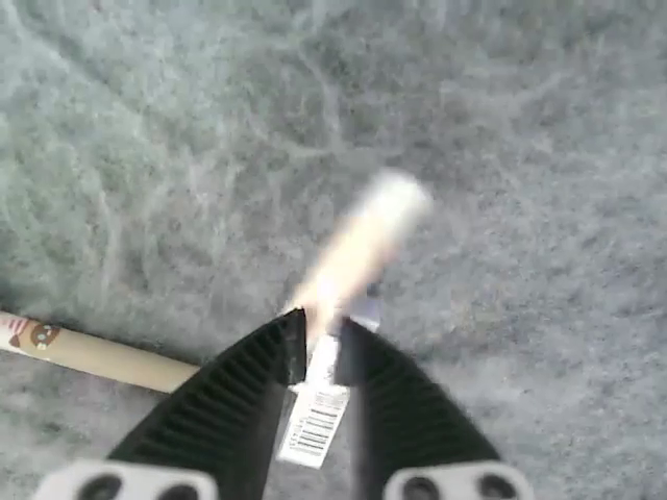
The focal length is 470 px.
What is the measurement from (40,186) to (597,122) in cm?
18.0

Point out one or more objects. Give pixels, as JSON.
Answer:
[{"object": "barcode label", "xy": [315, 426]}]

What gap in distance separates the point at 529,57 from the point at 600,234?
5.9 centimetres

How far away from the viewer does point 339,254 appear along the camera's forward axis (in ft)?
0.522

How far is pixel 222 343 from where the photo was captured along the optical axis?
175 millimetres

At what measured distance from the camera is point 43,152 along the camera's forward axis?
15.7 cm

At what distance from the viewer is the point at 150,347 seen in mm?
179

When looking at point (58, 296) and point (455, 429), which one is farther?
point (58, 296)

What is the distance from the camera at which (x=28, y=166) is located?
0.523ft

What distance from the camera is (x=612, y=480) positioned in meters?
0.183

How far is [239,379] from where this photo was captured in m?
0.105

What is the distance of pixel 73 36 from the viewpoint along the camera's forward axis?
0.467 ft

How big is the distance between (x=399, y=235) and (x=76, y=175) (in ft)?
0.363

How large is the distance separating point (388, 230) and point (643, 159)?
78mm

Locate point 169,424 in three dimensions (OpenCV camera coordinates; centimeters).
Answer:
(-3.2, 3.2, 8.8)

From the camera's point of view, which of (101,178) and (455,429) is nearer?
(455,429)

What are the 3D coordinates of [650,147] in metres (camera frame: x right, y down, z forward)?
(0.090, -0.030, 0.137)
